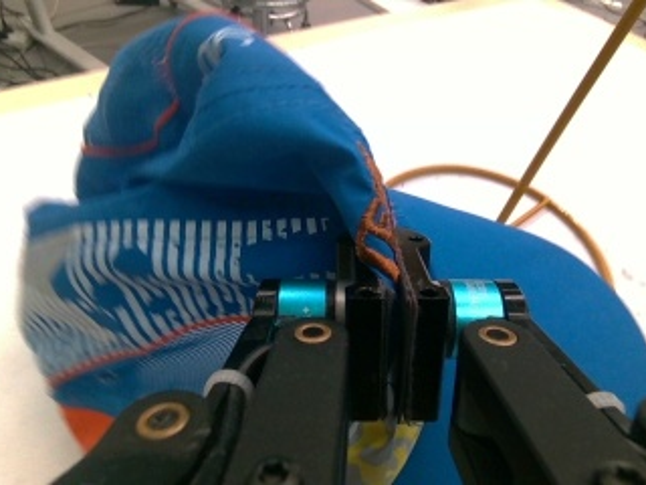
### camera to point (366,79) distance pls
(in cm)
40.3 centimeters

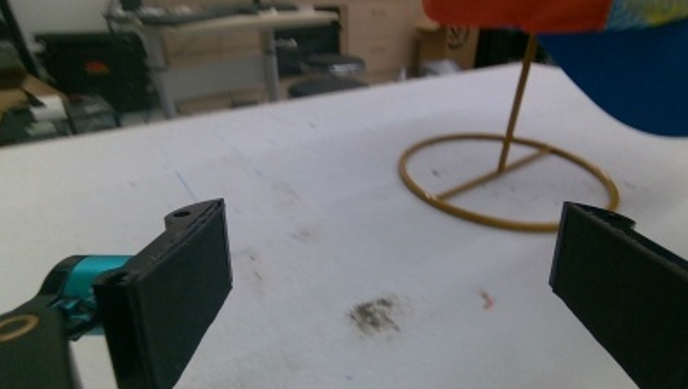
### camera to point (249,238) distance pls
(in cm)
22.5 centimeters

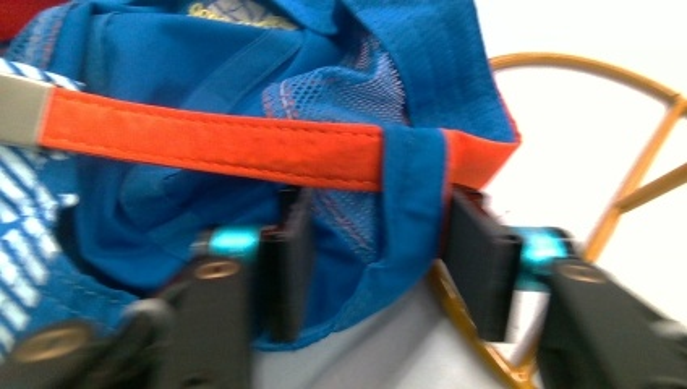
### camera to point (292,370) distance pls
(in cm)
9.4 centimeters

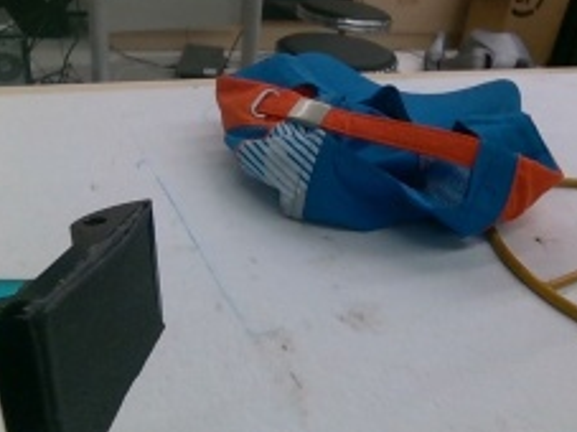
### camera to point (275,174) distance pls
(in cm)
26.9 centimeters

